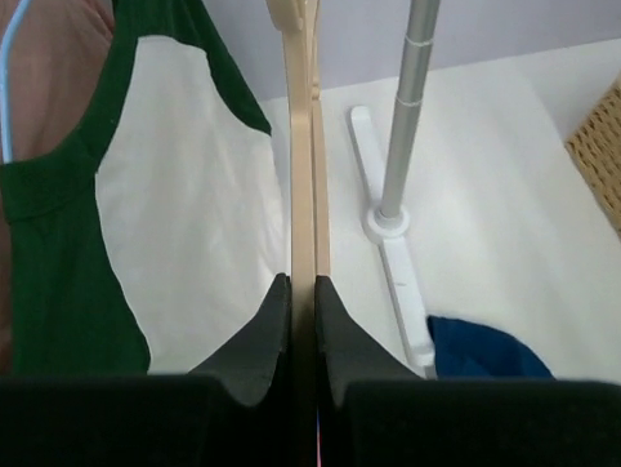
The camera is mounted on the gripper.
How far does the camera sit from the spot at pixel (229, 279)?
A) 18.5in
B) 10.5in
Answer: A) 18.5in
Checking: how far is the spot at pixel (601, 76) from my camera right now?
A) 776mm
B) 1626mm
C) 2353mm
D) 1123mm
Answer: A) 776mm
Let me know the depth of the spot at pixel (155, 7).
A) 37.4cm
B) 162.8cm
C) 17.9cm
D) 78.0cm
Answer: A) 37.4cm
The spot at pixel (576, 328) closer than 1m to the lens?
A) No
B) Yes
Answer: B) Yes
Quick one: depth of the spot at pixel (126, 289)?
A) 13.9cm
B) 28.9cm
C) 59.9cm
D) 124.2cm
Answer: B) 28.9cm
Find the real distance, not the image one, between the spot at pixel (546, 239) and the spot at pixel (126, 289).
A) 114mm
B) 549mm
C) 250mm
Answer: B) 549mm
